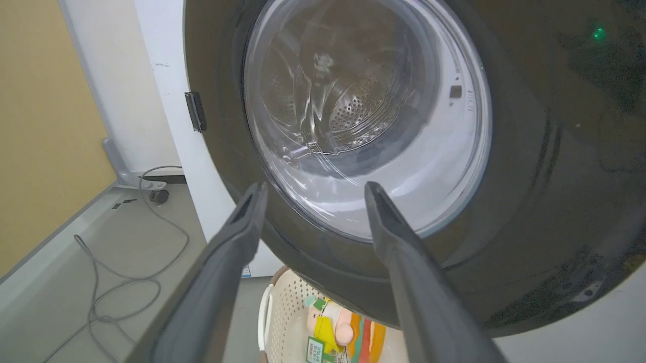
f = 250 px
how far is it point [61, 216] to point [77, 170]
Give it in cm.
15.8
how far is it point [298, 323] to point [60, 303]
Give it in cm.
62.7
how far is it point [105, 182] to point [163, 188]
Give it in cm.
19.8
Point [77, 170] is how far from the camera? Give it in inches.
31.4
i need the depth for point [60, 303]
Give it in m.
0.599
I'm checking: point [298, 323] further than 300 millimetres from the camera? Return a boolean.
True
